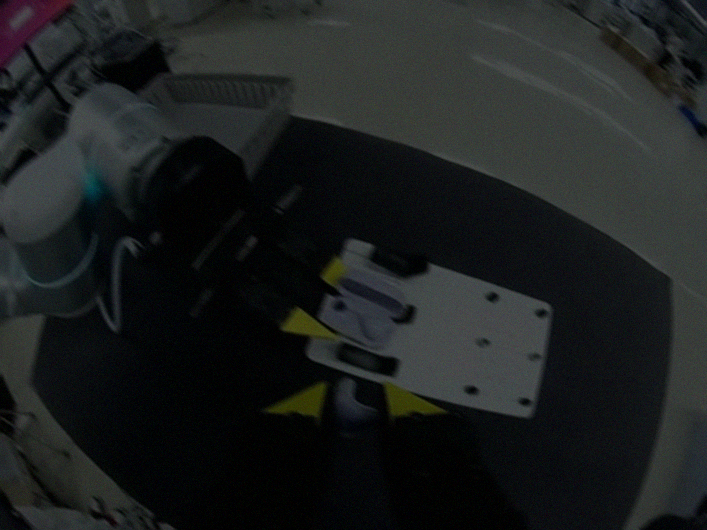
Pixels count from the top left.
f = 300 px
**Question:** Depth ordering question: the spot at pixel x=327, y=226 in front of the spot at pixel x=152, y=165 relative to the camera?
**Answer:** nope

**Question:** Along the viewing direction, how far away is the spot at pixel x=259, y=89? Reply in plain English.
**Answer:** The depth at the spot at pixel x=259, y=89 is 17 inches.

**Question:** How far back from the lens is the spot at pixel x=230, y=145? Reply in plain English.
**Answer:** The range from the camera to the spot at pixel x=230, y=145 is 18 inches.

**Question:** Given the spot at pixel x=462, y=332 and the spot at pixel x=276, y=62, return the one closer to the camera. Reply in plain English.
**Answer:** In this photo, of the spot at pixel x=462, y=332 and the spot at pixel x=276, y=62, the one closer to the camera is the spot at pixel x=462, y=332.

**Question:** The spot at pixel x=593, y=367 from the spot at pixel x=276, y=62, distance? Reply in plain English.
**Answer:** The 3D distance between the spot at pixel x=593, y=367 and the spot at pixel x=276, y=62 comes to 91 inches.

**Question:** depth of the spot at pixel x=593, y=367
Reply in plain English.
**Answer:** Along the camera's viewing axis, the spot at pixel x=593, y=367 is 13 inches out.

